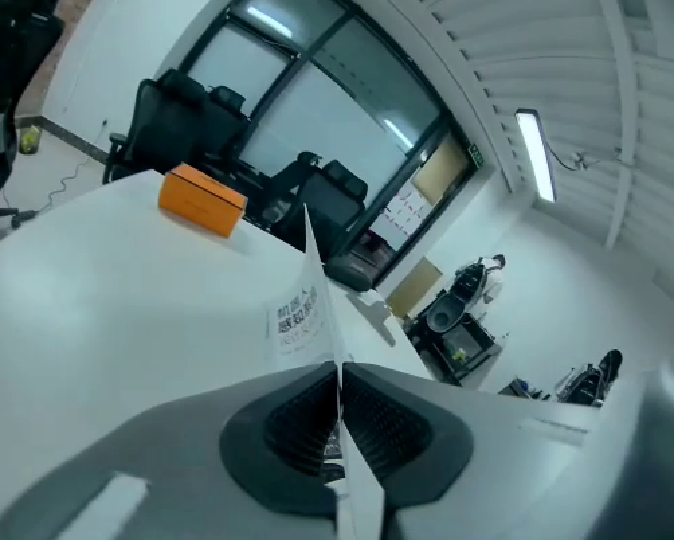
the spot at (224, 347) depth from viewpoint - 20 cm
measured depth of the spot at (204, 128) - 125 cm
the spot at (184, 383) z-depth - 14 cm
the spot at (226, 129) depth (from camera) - 137 cm
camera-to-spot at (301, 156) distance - 176 cm
